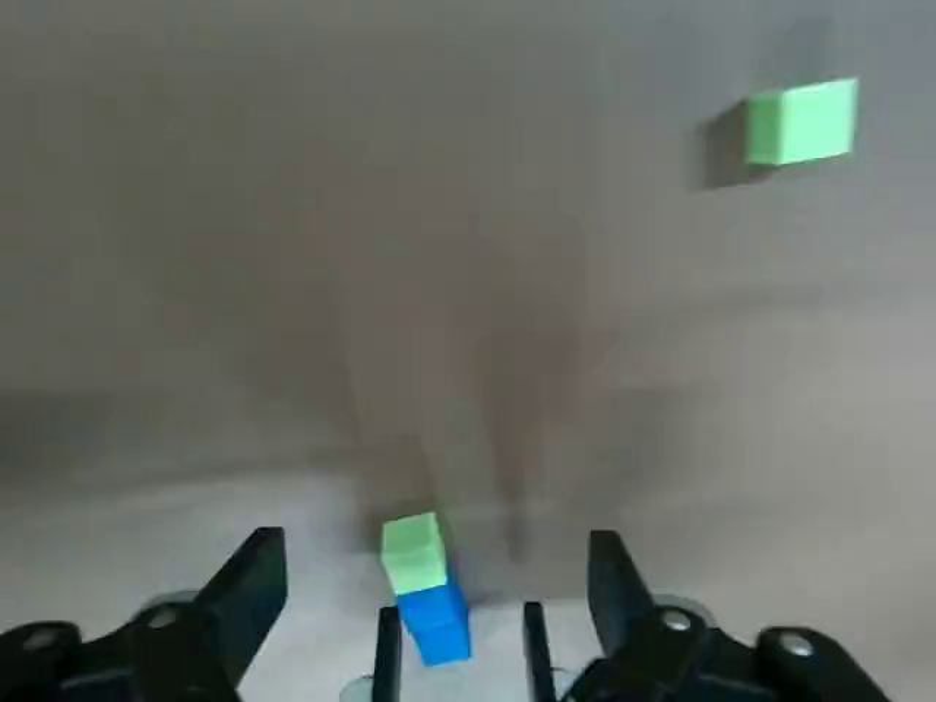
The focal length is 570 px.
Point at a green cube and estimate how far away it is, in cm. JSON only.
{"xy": [799, 122], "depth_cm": 16.4}
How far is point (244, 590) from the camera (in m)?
0.117
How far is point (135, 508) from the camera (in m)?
0.208
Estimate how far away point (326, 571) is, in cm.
22.4
